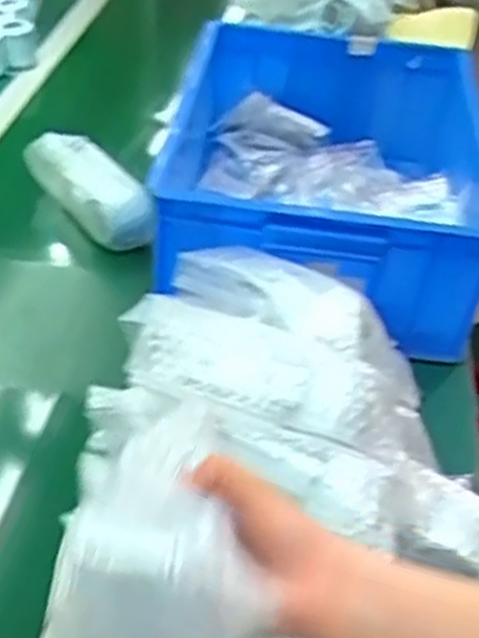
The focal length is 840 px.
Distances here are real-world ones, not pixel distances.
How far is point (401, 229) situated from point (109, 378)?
384mm

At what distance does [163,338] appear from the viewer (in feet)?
2.052

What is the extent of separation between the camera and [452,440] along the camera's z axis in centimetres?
94.0

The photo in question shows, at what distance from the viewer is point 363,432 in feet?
1.952

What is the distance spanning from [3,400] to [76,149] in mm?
386

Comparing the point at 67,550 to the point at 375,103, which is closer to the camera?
the point at 67,550

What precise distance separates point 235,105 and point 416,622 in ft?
2.978

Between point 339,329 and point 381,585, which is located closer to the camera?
point 381,585

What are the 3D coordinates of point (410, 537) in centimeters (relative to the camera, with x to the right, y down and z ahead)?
(12.6, 16.0, 60.2)

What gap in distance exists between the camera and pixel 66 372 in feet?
3.173

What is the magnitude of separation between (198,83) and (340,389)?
64.1cm

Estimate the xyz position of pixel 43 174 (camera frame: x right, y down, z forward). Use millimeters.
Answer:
(-248, -181, 1078)

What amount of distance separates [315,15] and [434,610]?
3.288 feet

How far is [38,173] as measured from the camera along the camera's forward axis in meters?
1.081

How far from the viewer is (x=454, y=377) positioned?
88.8 cm

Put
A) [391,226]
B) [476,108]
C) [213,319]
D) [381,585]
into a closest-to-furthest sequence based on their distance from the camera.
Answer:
[381,585]
[213,319]
[391,226]
[476,108]

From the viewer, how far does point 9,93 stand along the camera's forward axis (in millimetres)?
1339

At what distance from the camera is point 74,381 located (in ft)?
3.177

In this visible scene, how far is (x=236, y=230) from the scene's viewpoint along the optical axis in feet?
2.660

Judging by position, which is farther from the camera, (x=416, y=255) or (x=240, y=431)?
(x=416, y=255)

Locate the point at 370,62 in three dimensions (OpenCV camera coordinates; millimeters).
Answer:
(165, -321, 1105)

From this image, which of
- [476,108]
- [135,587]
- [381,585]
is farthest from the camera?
[476,108]

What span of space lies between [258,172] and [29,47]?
0.503 meters
